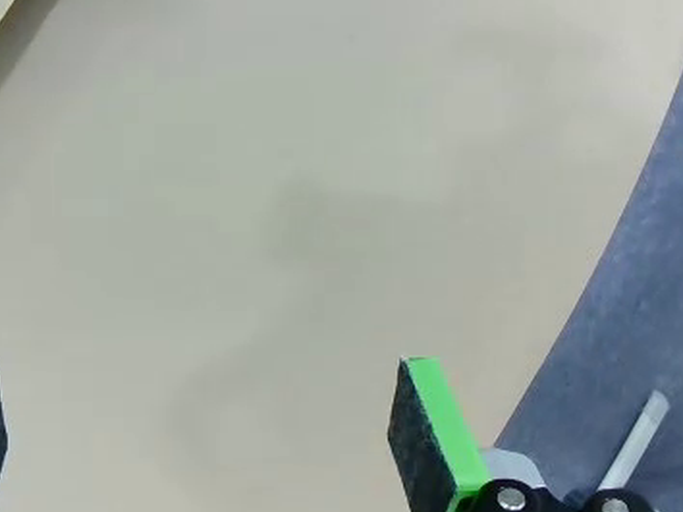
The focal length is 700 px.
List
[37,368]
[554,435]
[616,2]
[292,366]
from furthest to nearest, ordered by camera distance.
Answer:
1. [554,435]
2. [616,2]
3. [292,366]
4. [37,368]

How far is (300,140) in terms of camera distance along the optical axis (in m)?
0.342

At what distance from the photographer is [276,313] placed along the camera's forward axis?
0.346 m

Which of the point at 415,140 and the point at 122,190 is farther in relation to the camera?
the point at 415,140

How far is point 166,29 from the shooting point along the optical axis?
1.052 ft

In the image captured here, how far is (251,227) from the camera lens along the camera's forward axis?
339 millimetres

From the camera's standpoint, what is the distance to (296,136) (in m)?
0.341

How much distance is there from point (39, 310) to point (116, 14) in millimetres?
151

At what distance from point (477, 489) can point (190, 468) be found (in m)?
0.272

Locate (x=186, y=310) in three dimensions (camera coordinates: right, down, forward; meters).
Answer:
(-0.075, 0.027, 0.334)

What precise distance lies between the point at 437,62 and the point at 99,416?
0.252m

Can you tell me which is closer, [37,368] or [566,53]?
[37,368]

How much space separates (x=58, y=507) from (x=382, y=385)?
0.181 metres

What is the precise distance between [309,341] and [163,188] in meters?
0.106

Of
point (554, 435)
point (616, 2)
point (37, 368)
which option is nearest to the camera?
point (37, 368)

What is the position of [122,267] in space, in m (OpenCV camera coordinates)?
(-0.105, 0.006, 0.325)

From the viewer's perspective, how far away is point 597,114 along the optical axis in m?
0.384

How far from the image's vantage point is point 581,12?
0.378m

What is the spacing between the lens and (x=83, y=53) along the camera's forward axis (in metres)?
0.311

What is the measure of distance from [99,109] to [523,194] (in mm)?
228

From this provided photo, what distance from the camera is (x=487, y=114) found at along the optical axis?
1.201 feet

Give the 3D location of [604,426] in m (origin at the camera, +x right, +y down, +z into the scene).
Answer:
(0.579, 0.373, 1.424)

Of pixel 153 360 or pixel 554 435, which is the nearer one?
pixel 153 360
